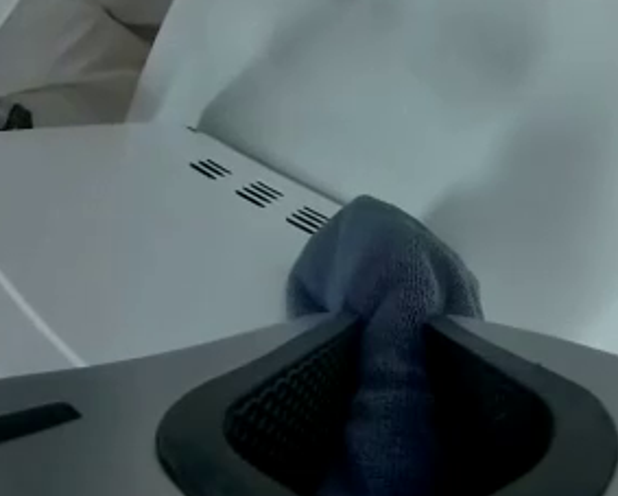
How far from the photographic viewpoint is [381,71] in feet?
0.777

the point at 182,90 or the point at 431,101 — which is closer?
the point at 431,101

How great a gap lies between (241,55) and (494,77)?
9.03 inches

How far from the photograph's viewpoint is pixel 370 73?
0.241 meters

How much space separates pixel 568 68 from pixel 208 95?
0.331 metres

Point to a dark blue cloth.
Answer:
(381, 269)

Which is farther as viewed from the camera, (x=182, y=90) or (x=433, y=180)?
(x=182, y=90)

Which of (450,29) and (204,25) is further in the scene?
(204,25)

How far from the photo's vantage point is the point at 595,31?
0.159 metres

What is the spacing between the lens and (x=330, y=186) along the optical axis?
0.292 m

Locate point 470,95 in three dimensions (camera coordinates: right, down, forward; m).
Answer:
(0.126, -0.118, 0.219)

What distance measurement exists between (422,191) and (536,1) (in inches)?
7.47

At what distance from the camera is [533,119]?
20.8 centimetres

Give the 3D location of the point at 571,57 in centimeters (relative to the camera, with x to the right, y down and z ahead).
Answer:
(20.5, -14.2, 17.6)

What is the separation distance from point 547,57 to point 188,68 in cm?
33.6

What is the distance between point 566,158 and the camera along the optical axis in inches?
8.27

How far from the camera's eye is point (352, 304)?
117 mm

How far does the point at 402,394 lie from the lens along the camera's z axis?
10.5 cm
